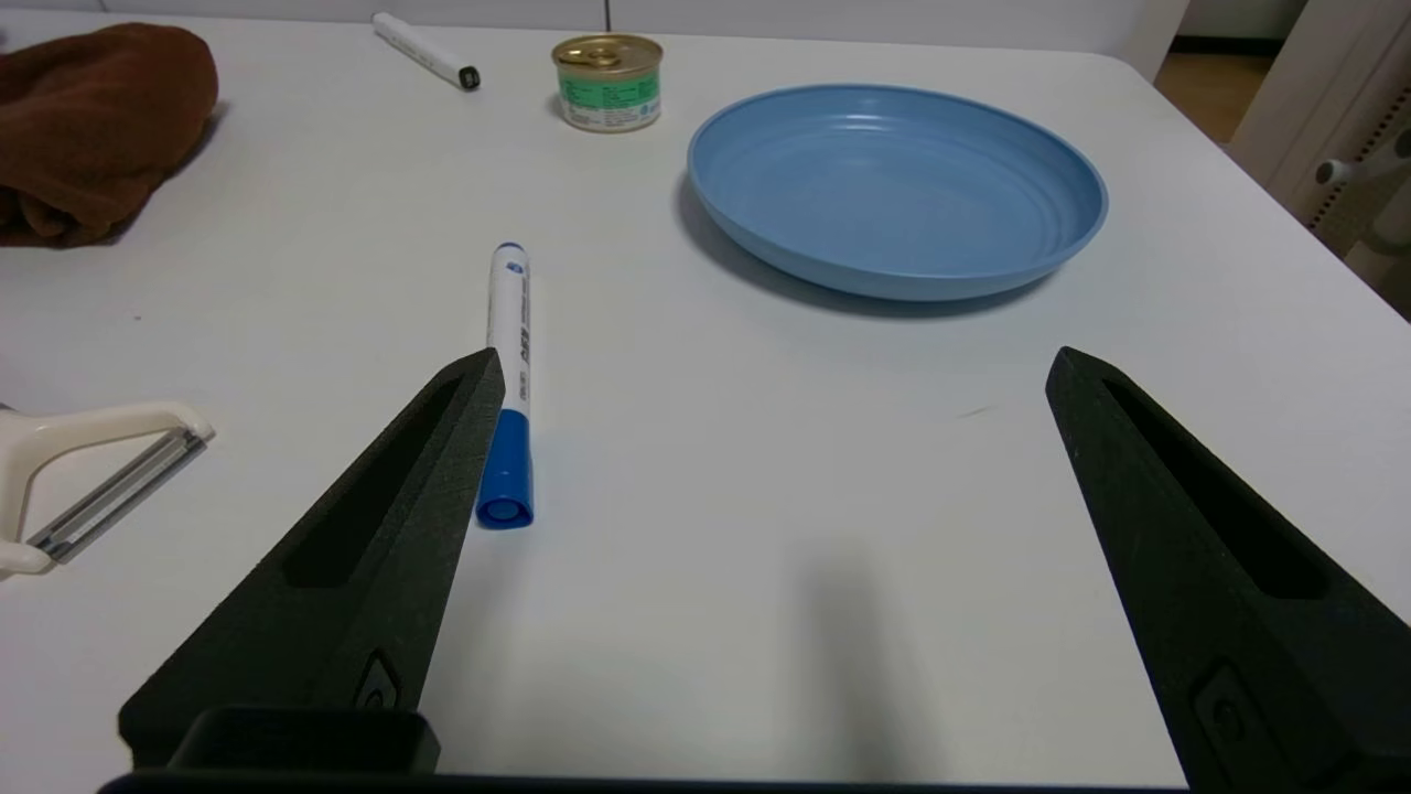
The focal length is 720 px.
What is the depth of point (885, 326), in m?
0.305
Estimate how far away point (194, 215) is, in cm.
35.4
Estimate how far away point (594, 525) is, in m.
0.228
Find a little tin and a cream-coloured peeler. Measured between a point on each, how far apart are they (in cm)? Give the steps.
Little tin: at (609, 87), depth ≈ 41.2 cm
Cream-coloured peeler: at (99, 430), depth ≈ 24.2 cm
Gap in the image plane ≈ 24.3 cm
Depth gap = 41.2 − 24.2 = 17.0 cm
Straight-line distance = √(gap in the image plane² + depth gap²) = √(24.3² + 17.0²) = 29.7 cm
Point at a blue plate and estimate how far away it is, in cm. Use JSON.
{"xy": [897, 199], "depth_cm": 37.5}
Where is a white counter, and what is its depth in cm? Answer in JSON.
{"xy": [707, 652], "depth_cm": 19.8}
